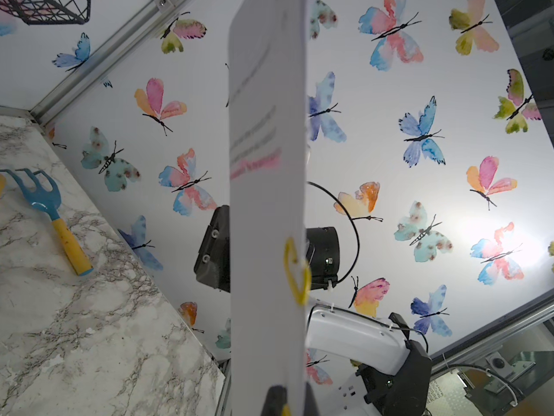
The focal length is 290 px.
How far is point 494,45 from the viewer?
64.7 cm

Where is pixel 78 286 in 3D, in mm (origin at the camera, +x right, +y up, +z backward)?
(-349, -130, -506)

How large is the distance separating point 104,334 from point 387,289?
2.091 ft

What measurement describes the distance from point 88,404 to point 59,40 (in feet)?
1.958

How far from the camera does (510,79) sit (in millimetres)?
655

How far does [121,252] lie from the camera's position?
65.7 cm

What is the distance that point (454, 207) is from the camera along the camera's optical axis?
2.300 feet

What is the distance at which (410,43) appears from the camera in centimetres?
65.5

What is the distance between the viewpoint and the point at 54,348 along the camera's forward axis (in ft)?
1.345

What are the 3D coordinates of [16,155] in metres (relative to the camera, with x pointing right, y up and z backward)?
(-0.482, 0.088, -0.551)

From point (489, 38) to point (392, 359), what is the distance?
0.663 meters

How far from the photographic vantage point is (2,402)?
0.325 m

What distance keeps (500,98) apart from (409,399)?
0.633m

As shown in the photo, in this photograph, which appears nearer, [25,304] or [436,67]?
[25,304]

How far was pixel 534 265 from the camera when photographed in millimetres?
714

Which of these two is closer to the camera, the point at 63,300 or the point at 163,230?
the point at 63,300

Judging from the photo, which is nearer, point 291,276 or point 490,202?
point 291,276
